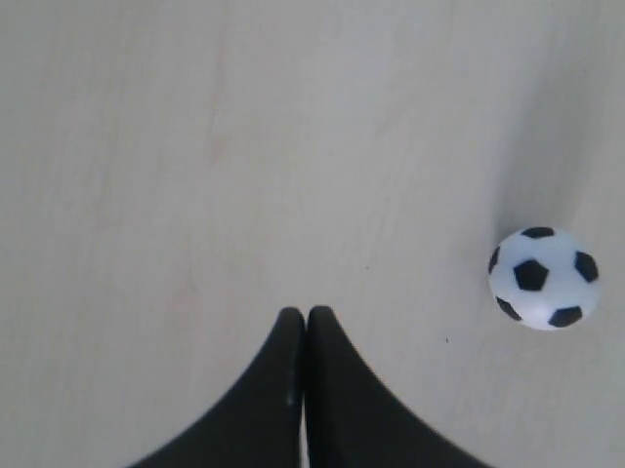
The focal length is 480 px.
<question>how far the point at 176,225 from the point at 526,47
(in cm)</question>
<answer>14.4 centimetres</answer>
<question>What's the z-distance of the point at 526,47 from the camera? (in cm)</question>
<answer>18.1 centimetres</answer>
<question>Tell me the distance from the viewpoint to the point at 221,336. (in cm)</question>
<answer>17.4 centimetres</answer>
